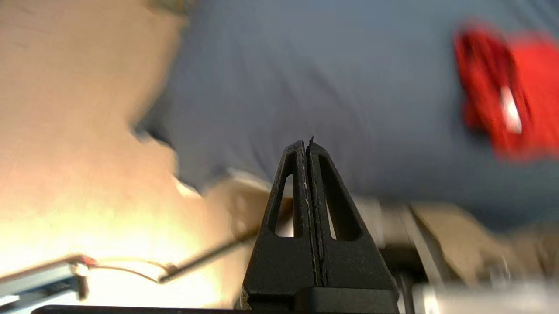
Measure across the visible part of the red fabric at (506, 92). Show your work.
Real size ≈ 15.7 cm
Opposite edges: (506, 42), (506, 156)
Size in pixels = 156 - 42 = 114 px
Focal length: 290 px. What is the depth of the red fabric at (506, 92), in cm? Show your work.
Depth = focal length * real size / size in pixels = 290 * 15.7 / 114 = 39.9 cm
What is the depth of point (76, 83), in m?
0.75
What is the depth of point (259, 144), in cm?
37.8
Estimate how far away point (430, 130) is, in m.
0.38
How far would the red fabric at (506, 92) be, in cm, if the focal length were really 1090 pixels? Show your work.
Depth = focal length * real size / size in pixels = 1090 * 15.7 / 114 = 150.1 cm
